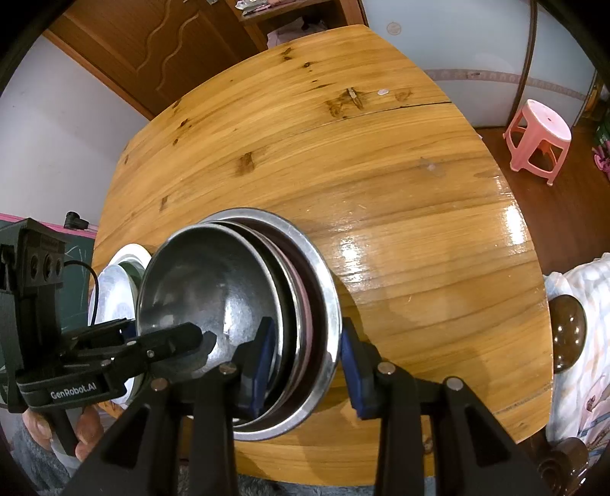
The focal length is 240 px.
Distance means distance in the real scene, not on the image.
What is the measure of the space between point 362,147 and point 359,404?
195mm

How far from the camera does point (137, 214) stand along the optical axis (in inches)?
11.51

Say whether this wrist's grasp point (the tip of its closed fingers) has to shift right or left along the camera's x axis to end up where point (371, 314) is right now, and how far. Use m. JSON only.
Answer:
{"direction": "right", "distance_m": 0.044}

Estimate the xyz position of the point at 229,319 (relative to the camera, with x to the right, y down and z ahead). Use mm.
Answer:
(-49, 36, 140)

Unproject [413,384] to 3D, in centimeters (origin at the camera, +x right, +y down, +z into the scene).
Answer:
(3.7, 4.2, 6.7)

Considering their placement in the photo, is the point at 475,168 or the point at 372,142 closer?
the point at 475,168

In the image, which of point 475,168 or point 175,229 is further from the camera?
point 175,229

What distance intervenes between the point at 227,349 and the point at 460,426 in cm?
13.2

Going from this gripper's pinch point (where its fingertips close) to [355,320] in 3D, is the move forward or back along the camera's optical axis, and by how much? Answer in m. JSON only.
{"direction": "forward", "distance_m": 0.025}

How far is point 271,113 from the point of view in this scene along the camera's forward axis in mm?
241

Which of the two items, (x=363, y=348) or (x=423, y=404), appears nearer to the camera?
(x=423, y=404)

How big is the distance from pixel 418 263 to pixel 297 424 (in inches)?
5.06

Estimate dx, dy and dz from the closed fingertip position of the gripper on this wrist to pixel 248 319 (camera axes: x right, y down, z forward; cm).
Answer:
(-3.5, -0.3, 0.4)

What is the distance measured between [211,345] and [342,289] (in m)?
0.098

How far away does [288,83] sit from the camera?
0.253 metres

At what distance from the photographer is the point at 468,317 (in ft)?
0.419

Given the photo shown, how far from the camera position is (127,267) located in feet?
0.729

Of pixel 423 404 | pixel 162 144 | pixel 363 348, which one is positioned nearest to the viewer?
pixel 423 404

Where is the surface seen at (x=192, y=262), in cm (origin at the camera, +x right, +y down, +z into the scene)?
(-7.4, -0.1, 14.0)

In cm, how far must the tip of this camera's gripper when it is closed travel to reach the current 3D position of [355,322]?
4.2

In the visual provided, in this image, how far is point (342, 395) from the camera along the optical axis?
0.143 meters

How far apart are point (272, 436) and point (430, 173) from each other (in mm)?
217

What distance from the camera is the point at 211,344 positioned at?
13.9 cm

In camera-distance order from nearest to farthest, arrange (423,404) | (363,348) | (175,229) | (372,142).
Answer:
(423,404) < (363,348) < (372,142) < (175,229)

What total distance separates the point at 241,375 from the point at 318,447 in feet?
0.397

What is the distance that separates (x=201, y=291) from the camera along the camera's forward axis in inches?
5.71

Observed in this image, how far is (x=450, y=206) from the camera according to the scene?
149 millimetres
